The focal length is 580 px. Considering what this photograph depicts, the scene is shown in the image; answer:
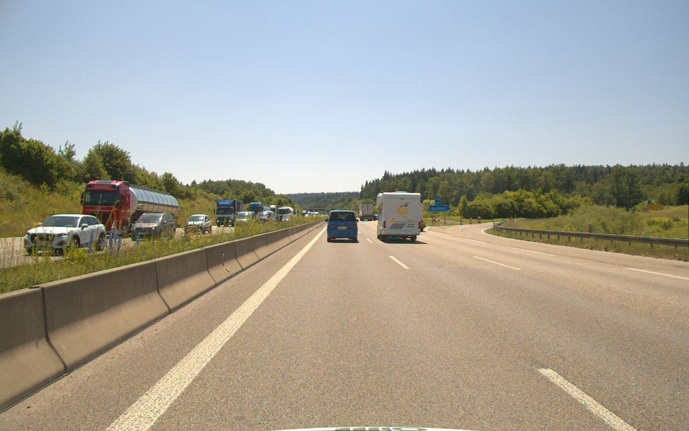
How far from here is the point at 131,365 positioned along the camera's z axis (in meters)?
5.93

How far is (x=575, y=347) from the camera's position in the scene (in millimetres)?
6940

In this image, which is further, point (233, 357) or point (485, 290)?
point (485, 290)

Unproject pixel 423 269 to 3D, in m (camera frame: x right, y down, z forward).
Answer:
(2.20, 1.62, 17.26)

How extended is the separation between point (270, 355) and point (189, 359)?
0.87 m

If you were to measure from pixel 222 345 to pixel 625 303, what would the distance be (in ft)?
24.6

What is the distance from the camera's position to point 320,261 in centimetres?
2003

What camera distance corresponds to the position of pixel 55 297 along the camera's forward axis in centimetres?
577

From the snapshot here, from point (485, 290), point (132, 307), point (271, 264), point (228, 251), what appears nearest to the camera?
point (132, 307)

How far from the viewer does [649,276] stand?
15790 millimetres

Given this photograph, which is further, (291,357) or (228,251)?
(228,251)

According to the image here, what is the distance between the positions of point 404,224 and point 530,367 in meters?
28.5

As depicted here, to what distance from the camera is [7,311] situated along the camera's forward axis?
492 cm

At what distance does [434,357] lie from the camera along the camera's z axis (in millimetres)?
6362

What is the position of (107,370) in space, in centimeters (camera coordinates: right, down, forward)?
(-239, 149, 571)

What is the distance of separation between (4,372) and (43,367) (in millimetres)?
518

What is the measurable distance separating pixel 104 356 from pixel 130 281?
5.35ft

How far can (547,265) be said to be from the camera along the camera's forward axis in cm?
1923

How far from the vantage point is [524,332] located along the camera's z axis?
25.9 ft

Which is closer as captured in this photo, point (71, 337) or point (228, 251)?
point (71, 337)

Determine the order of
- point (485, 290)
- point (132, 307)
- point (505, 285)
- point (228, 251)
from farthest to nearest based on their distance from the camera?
point (228, 251), point (505, 285), point (485, 290), point (132, 307)

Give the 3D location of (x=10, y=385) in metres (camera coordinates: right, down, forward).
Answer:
(-2.73, 1.33, 4.66)

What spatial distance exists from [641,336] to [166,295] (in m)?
6.96
